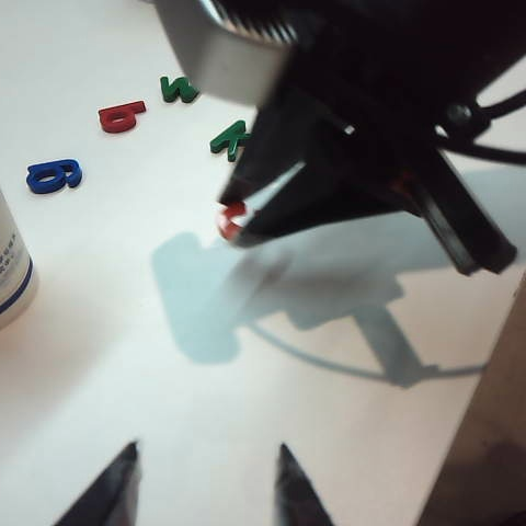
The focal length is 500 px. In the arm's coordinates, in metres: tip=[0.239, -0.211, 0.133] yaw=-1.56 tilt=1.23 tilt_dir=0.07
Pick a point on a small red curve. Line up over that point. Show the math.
Small red curve: pixel (232, 219)
Where the gripper would land: below the picture
Offset right in the picture ≈ -0.014 m
Offset up in the picture ≈ 0.143 m
Picture right, in the arm's axes = (cos(yaw), sin(yaw)) = (cos(-1.56), sin(-1.56)) = (0.011, -1.000)
Picture up, in the arm's axes = (-sin(yaw), cos(yaw)) = (1.000, 0.011)
Move = offset right · picture right + offset up · picture up = -0.014 · (0.011, -1.000) + 0.143 · (1.000, 0.011) = (0.143, 0.016) m
Goal = tip + move = (0.239, -0.211) + (0.143, 0.016) = (0.382, -0.195) m
Length of the move = √(0.143² + 0.016²) = 0.144 m
Lined up before moving (within 0.02 m)? 0.144 ≥ 0.02, so no
